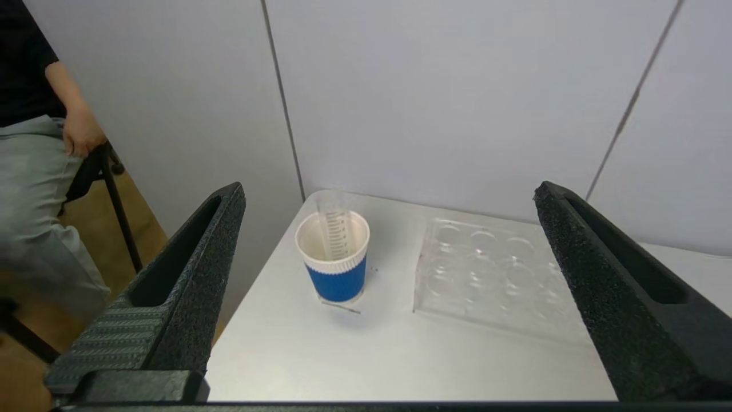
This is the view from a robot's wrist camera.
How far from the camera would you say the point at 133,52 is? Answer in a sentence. Its depth is about 532 millimeters.
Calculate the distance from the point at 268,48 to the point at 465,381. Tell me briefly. Straight line: 437 millimeters.
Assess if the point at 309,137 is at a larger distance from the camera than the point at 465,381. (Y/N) Y
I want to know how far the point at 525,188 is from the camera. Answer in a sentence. That's 476 millimeters.
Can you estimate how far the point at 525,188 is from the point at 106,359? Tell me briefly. Approximately 487 millimeters.
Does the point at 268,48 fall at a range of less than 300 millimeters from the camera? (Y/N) N
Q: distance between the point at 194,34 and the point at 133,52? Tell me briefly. Best guess: 131 millimeters.
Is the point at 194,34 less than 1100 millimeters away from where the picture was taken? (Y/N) Y
